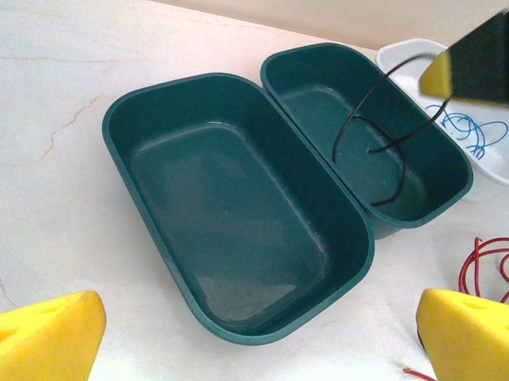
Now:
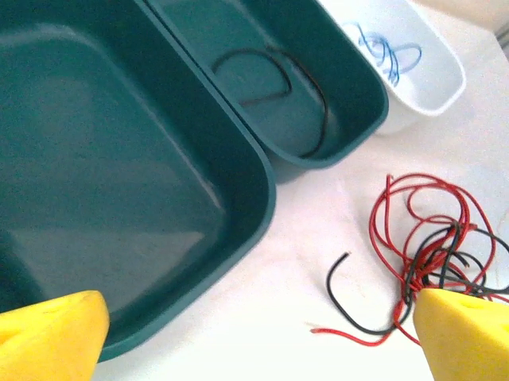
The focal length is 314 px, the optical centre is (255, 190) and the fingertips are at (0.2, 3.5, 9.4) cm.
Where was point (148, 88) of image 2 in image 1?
[273, 161]
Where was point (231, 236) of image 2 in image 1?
[335, 277]
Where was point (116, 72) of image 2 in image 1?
[251, 150]
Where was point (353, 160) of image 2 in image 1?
[441, 223]
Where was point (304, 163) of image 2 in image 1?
[396, 223]
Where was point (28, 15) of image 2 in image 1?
[200, 114]
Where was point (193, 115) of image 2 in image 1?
[308, 182]
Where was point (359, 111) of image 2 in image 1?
[445, 180]
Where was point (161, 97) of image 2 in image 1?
[283, 168]
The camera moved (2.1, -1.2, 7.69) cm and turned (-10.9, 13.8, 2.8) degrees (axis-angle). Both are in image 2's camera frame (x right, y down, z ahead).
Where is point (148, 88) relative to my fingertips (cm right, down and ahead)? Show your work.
Match in image 1: (273, 161)
Lens distortion: small
Corrected for the turn = (273, 161) rotated by (10.9, -13.8, -2.8) degrees = (193, 99)
Disparity in x = 193 − 148 = 45 px
Pixels from centre = 193 − 255 = -62 px
Depth = (focal length × move right − pixels from centre × move ahead) ÷ disparity = (314 × 2.1 − (-62) × 7.69) ÷ 45 = (659.4 − (-476.78)) ÷ 45 = 1136.18 ÷ 45 = 25.2 cm
Right of the camera = (x − centre x) × depth ÷ focal length = (148 − 255) × 25.2 ÷ 314 = -8.6 cm
Down from the camera = (y − centre y) × depth ÷ focal length = (88 − 190) × 25.2 ÷ 314 = -8.2 cm
From the fingertips = (right, down, depth) − fingertips = (-8.6, -8.2, 25.2) − (0.2, 3.5, 9.4) = (-8.8, -11.7, 15.8) cm
Between the fingers? no
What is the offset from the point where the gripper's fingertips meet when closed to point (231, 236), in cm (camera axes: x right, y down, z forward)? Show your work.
Match in image 1: (335, 277)
Lens distortion: small
Corrected for the turn = (335, 277) rotated by (10.9, -13.8, -2.8) degrees = (259, 211)
Disparity in x = 259 − 231 = 28 px
Pixels from centre = 259 − 255 = 4 px
Depth = (focal length × move right − pixels from centre × move ahead) ÷ disparity = (314 × 2.1 − 4 × 7.69) ÷ 28 = (659.4 − 30.76) ÷ 28 = 628.64 ÷ 28 = 22.5 cm
Right of the camera = (x − centre x) × depth ÷ focal length = (231 − 255) × 22.5 ÷ 314 = -1.7 cm
Down from the camera = (y − centre y) × depth ÷ focal length = (236 − 190) × 22.5 ÷ 314 = 3.3 cm
From the fingertips = (right, down, depth) − fingertips = (-1.7, 3.3, 22.5) − (0.2, 3.5, 9.4) = (-1.9, -0.2, 13.1) cm
Between the fingers? no
